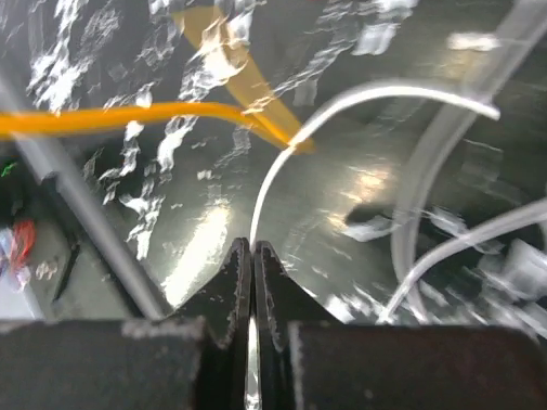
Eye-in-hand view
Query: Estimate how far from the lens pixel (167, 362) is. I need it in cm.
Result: Approximately 3.2 cm
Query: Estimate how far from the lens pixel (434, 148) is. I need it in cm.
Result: Approximately 14.1 cm
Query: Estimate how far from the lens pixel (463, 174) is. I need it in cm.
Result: Approximately 13.7 cm
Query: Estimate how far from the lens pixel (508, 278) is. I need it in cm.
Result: Approximately 13.3 cm
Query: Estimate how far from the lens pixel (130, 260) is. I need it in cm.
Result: Approximately 27.5 cm
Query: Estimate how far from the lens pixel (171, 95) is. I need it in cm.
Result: Approximately 22.2 cm
